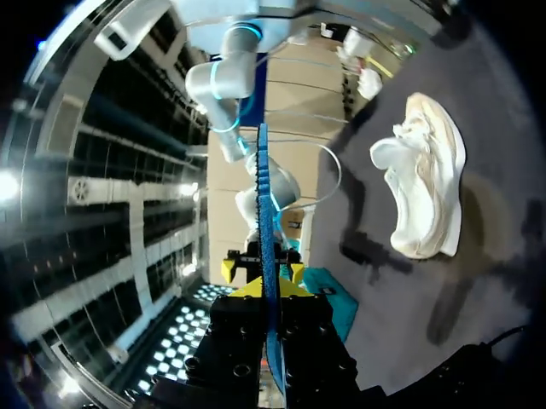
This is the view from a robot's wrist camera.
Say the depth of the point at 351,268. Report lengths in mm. Estimated at 536 millimetres.
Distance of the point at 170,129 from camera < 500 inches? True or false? true
